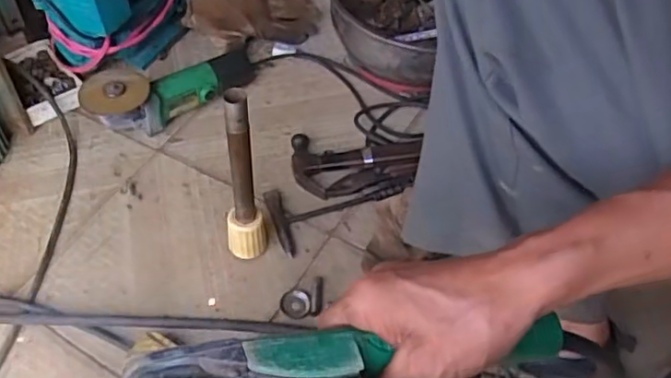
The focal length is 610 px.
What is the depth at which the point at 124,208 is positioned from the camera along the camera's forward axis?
2.683ft

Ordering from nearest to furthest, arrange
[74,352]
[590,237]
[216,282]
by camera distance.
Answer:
[590,237] < [74,352] < [216,282]

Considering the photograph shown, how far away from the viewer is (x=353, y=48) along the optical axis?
984 millimetres

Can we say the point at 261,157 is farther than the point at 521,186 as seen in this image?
Yes

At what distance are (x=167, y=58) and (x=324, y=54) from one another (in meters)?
0.274

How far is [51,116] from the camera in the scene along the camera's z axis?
2.956 feet

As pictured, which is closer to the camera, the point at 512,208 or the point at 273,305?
the point at 512,208

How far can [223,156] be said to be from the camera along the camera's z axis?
2.912 ft

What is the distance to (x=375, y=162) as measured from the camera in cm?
86.2

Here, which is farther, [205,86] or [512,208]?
[205,86]

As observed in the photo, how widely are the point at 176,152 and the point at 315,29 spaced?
0.363m

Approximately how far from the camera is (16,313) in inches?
27.04

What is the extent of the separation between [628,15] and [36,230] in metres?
0.716

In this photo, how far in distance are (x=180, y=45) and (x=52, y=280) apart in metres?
0.496

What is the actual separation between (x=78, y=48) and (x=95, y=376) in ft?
1.659

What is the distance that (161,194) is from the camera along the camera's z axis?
837 mm

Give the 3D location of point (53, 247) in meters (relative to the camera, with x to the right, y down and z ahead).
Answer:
(-0.374, 0.078, 0.766)

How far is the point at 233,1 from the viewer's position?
3.371 ft

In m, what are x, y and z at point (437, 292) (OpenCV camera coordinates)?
(0.054, 0.057, 0.347)

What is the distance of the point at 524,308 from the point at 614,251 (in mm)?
55

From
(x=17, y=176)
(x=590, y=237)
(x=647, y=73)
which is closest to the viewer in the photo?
(x=590, y=237)

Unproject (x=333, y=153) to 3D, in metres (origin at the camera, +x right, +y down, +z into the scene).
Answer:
(-0.007, -0.052, 0.896)

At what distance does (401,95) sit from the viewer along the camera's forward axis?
3.219 ft
